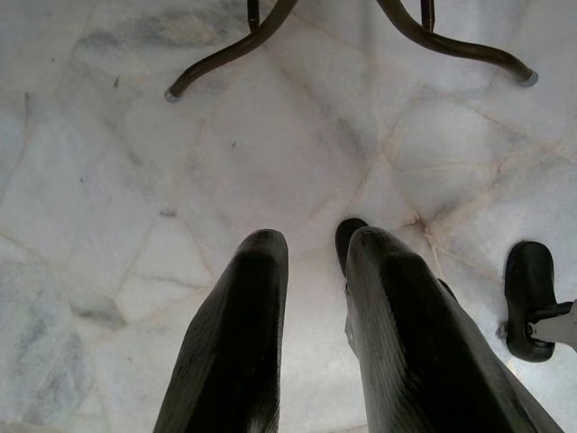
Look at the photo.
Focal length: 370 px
The camera sees the surface at (197, 317) at a depth of 3 inches.
The scene depth at the surface at (210, 271) is 28 inches.
From the lens, the surface at (442, 79) is about 26 inches away.
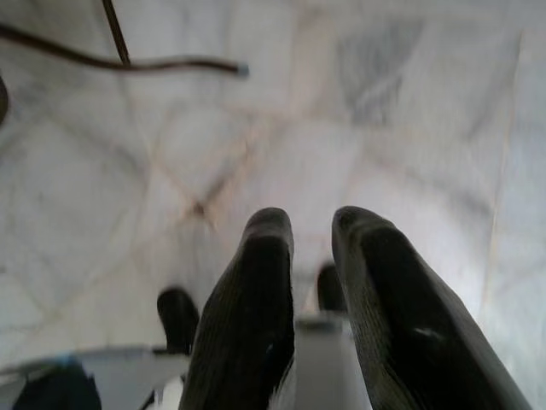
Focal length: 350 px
The camera sees the surface at (27, 351) at a depth of 28 inches.
The scene depth at the surface at (374, 123) is 27 inches.
From the lens, the surface at (437, 202) is about 25 inches away.
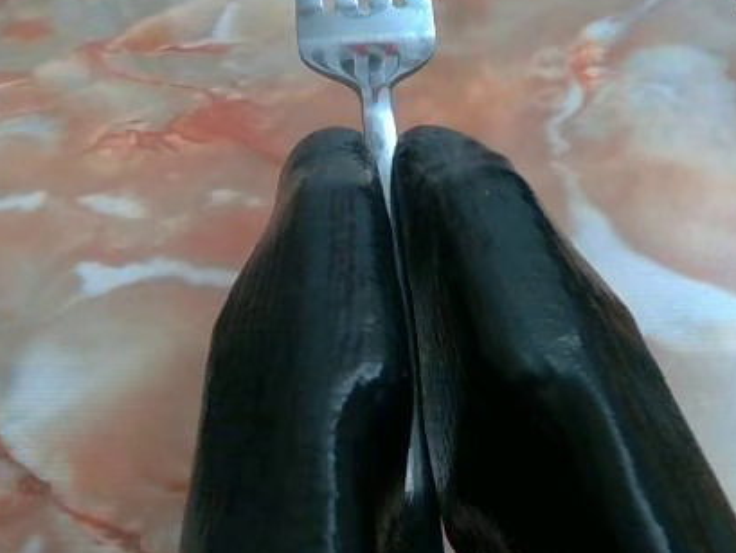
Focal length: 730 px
The camera sees the surface at (112, 233) at a depth of 8 inches.
The scene depth at the surface at (382, 159) is 4 inches.
From the lens, the surface at (547, 58) is about 9 inches away.
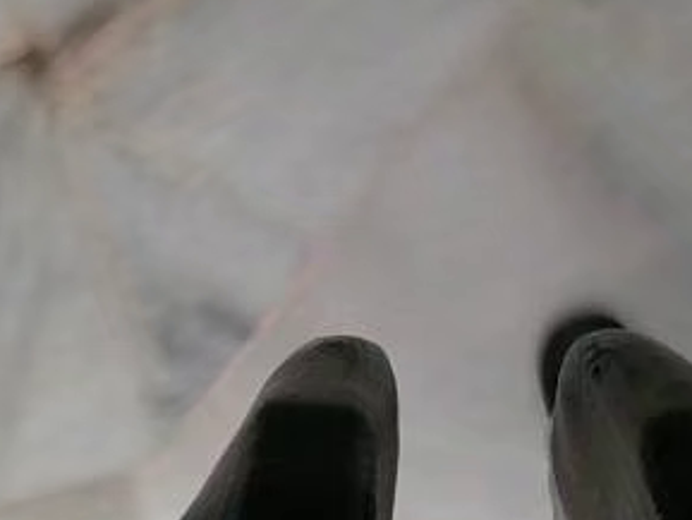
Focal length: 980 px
The camera sees the surface at (441, 260) at a depth of 27 inches.
The scene depth at the surface at (652, 168) is 25 inches.
From the lens, the surface at (216, 358) is about 29 inches away.
